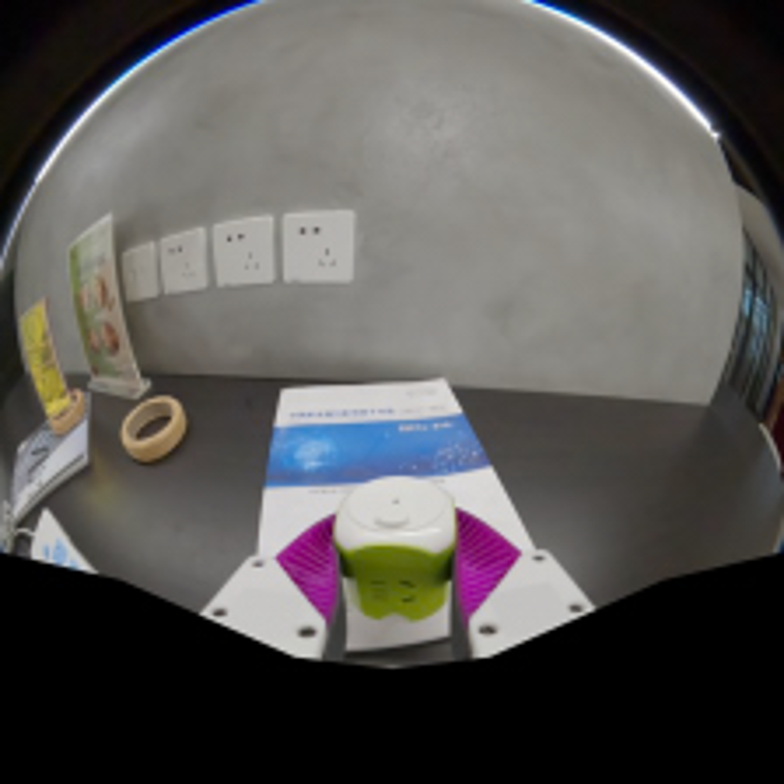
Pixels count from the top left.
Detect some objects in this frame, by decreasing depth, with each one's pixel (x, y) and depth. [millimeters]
1. beige tape roll: [166, 407]; 328 mm
2. white wall socket: [316, 246]; 326 mm
3. white wall socket: [243, 250]; 321 mm
4. white wall socket: [183, 257]; 317 mm
5. blue and white book: [334, 439]; 305 mm

